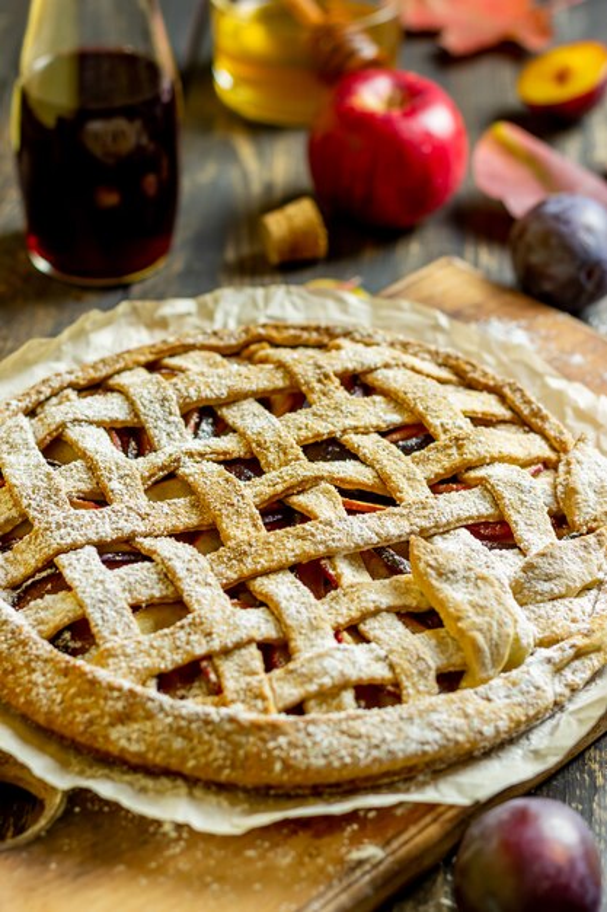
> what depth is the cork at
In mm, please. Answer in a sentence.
The cork appears at a camera distance of 830 millimetres.
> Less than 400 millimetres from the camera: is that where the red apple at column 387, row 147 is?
nope
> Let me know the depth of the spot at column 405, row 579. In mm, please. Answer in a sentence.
The range from the camera to the spot at column 405, row 579 is 637 millimetres.
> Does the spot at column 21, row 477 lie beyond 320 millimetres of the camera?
yep
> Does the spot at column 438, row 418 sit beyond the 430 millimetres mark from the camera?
yep
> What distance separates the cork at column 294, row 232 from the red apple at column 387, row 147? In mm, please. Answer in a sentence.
As the crow flies, the cork at column 294, row 232 to the red apple at column 387, row 147 is 55 millimetres.
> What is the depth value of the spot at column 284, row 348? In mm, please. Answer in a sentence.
The spot at column 284, row 348 sits 731 millimetres from the camera.
